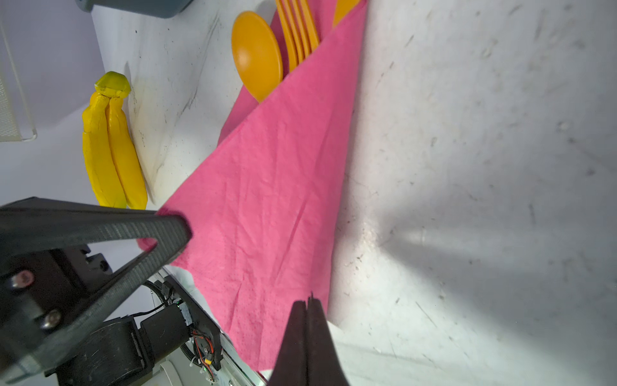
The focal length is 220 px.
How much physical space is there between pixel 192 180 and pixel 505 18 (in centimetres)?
13.6

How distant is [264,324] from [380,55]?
156 mm

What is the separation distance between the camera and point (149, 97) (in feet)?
0.96

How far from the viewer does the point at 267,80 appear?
0.413 ft

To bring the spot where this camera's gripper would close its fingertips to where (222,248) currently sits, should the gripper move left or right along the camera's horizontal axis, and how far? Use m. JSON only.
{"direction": "left", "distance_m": 0.046}

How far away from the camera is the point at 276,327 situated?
0.14m

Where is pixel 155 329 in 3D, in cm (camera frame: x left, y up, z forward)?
(22.1, -19.8, 31.9)

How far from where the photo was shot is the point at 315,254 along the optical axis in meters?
0.12

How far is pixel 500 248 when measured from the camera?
8.0 centimetres

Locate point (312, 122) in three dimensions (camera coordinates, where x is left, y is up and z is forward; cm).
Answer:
(-0.3, 2.7, 10.0)

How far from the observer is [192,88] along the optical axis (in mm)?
209

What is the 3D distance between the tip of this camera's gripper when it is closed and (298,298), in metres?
0.04

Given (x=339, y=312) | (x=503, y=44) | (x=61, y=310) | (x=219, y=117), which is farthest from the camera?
(x=219, y=117)

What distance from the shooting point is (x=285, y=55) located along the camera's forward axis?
0.12 metres

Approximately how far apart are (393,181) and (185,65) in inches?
8.56

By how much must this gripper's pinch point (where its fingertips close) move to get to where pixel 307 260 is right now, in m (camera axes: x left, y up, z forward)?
(-0.003, 0.011, 0.030)

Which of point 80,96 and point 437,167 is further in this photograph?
point 80,96

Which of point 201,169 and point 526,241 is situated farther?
point 201,169

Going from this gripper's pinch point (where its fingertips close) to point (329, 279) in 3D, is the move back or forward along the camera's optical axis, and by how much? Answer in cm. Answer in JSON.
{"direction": "forward", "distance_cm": 4.1}

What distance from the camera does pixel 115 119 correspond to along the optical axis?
0.37m

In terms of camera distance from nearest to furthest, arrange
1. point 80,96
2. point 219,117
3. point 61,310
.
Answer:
point 61,310 < point 219,117 < point 80,96

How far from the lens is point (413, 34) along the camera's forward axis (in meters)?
0.08

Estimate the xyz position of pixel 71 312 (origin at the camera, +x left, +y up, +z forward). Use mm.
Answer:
(112, -57, 104)

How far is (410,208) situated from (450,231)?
1.7 centimetres

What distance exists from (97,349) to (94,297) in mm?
259

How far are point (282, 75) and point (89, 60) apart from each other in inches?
22.54

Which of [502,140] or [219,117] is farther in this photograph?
[219,117]
